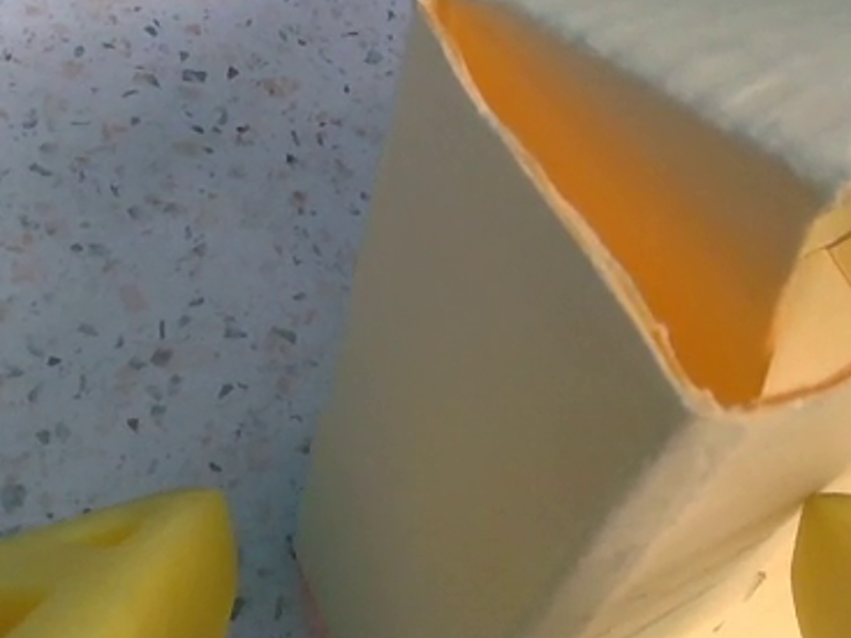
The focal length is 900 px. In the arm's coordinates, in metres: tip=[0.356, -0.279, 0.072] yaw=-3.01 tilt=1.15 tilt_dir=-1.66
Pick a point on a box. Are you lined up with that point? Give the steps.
Box: pixel (523, 350)
Where the gripper would land if lowered vertically: (511, 539)
Error right in the picture: about -0.014 m
Error up in the picture: about 0.005 m
Picture right, in the arm's axes = (cos(yaw), sin(yaw)) = (cos(-3.01), sin(-3.01)) = (-0.991, -0.131)
Picture up, in the arm's axes = (-sin(yaw), cos(yaw)) = (0.131, -0.991)
Move = error right * picture right + error up * picture up = -0.014 * (-0.991, -0.131) + 0.005 * (0.131, -0.991) = (0.015, -0.003) m
Goal = tip + move = (0.356, -0.279) + (0.015, -0.003) = (0.371, -0.282) m
Distance to move = sqrt(0.015^2 + (-0.003)^2) = 0.015 m
Lined up (within 0.02 m)? 0.015 < 0.02, so yes
